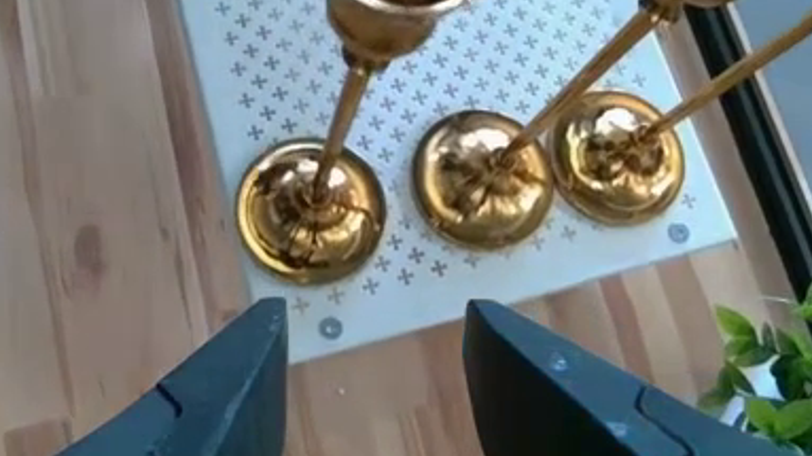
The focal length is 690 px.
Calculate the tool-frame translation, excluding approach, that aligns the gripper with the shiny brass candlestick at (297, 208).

The alignment correction needed for the shiny brass candlestick at (297, 208) in gripper coordinates is 0.021m left and 0.049m down.

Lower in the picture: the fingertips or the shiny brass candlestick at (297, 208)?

In the picture, the fingertips appear lower than the shiny brass candlestick at (297, 208).

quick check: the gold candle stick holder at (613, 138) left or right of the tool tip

In this image, the gold candle stick holder at (613, 138) sits on the gripper's right.

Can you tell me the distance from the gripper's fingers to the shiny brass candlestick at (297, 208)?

Straight-line range from the fingertips to the shiny brass candlestick at (297, 208): 0.187m.

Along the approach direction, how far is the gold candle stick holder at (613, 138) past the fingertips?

For the fingertips to be even with the gold candle stick holder at (613, 138), the arm must advance 0.209m.

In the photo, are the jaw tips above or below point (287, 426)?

The jaw tips appear above point (287, 426) in the photo.

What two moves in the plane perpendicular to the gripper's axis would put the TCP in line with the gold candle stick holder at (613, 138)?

The sideways and vertical offset from the gripper's axis to the gold candle stick holder at (613, 138) is 0.123m right and 0.026m down.

